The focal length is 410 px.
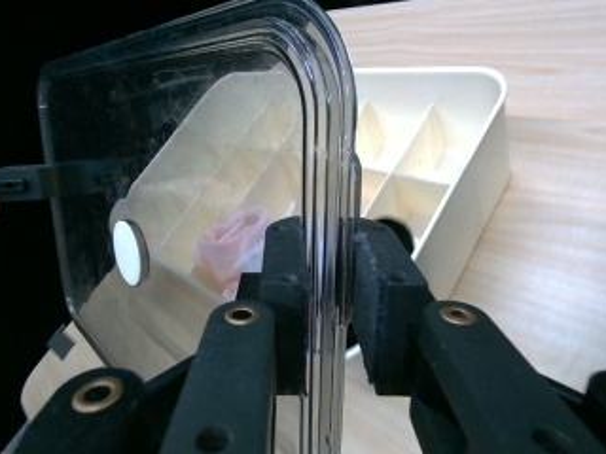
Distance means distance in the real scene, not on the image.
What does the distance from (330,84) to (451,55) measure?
347 mm

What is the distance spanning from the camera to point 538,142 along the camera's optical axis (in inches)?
11.49

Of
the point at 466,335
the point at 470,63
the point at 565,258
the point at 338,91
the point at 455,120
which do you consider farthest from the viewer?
the point at 470,63

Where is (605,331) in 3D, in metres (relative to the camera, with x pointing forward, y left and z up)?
(0.213, -0.154, -0.054)

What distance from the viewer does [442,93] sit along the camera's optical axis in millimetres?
278

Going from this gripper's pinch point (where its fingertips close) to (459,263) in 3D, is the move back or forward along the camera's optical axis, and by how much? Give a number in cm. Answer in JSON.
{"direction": "forward", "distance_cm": 14.2}

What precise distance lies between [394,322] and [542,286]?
0.200 meters

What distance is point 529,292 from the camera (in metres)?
0.241

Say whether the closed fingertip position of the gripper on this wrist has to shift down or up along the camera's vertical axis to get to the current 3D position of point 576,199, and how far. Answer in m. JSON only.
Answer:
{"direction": "up", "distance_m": 0.025}

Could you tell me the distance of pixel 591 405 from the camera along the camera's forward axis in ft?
0.197

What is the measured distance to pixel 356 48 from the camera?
0.468m

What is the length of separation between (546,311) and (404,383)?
7.38 inches

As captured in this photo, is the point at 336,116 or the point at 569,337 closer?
the point at 336,116

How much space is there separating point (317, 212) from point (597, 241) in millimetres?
220

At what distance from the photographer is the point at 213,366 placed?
6.0 centimetres

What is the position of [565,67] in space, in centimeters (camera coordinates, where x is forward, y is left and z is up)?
(31.6, -19.8, 12.1)

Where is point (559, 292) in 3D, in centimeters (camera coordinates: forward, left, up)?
(23.3, -14.3, -3.7)

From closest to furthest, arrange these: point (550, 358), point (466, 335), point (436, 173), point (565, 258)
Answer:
1. point (466, 335)
2. point (550, 358)
3. point (565, 258)
4. point (436, 173)

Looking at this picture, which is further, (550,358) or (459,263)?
(459,263)

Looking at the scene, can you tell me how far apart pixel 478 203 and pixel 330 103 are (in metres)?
0.189

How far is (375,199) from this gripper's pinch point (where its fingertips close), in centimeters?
16.5

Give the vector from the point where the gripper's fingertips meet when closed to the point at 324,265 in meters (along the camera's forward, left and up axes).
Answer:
(-0.018, 0.000, 0.000)

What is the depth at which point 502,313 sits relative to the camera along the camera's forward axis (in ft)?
0.792

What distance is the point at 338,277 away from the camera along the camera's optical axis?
9.7 centimetres

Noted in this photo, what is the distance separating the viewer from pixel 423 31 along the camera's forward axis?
424mm

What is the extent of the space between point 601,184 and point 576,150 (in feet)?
0.103

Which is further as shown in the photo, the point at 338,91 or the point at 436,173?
the point at 436,173
